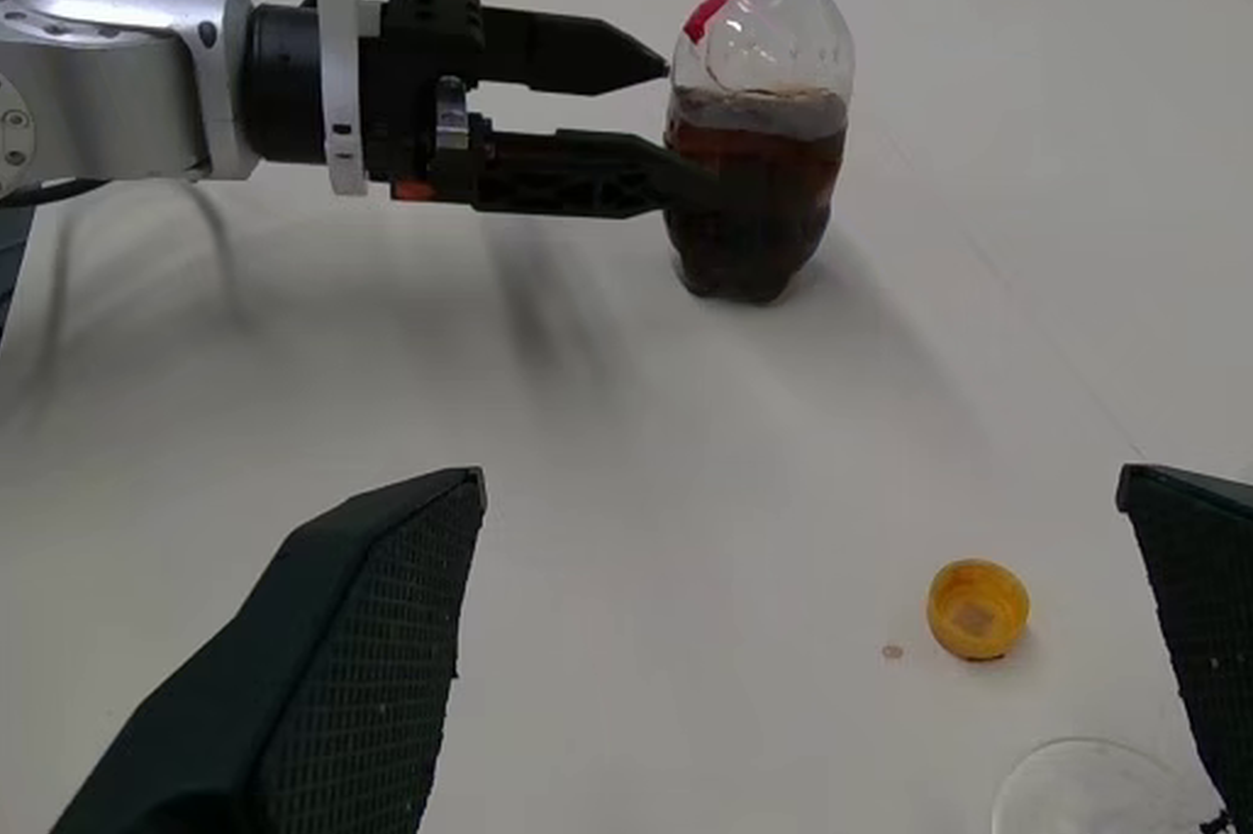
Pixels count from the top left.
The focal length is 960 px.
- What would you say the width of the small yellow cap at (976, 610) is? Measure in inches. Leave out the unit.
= 1.2
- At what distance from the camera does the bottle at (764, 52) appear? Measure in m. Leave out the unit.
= 0.314
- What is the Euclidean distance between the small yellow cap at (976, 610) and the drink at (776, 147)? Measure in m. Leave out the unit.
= 0.167
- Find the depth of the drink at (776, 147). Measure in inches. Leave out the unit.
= 13.0
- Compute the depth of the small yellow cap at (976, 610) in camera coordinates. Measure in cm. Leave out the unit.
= 28.9
